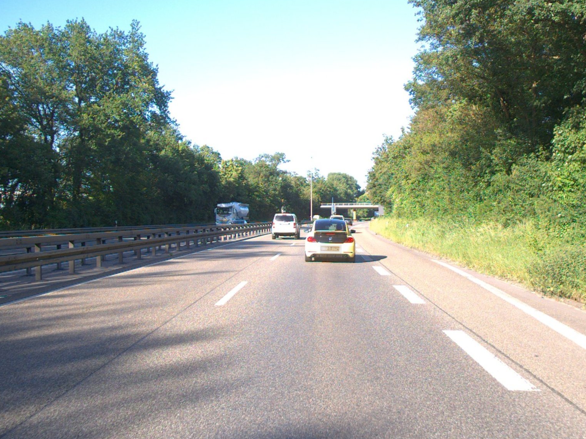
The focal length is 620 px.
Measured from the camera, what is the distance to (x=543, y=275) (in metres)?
13.2

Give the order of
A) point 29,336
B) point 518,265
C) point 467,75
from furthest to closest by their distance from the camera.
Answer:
point 467,75
point 518,265
point 29,336

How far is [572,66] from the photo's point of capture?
2160cm

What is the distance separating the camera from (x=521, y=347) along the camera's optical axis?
293 inches

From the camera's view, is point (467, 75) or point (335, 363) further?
point (467, 75)

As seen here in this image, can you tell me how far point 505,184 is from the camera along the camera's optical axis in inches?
1207

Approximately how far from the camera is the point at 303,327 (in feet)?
28.6

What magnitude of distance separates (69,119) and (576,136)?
51825 mm

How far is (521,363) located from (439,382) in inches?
51.9

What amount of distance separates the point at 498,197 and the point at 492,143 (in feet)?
10.1

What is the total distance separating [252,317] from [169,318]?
4.05 feet

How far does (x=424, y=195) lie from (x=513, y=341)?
4370cm

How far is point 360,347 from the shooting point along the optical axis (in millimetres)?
7462

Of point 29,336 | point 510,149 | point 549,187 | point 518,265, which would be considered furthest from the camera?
point 510,149

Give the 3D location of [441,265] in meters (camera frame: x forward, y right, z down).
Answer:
(20.23, 4.87, 1.43)

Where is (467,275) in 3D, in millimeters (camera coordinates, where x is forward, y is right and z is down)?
(17066, 4822, 1475)

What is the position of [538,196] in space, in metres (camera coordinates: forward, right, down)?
(26.23, 10.51, -0.93)

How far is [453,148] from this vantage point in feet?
131

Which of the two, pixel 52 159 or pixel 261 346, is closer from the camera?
pixel 261 346

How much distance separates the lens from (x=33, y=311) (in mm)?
10094

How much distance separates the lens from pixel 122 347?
7.34 metres

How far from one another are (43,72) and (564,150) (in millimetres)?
46852
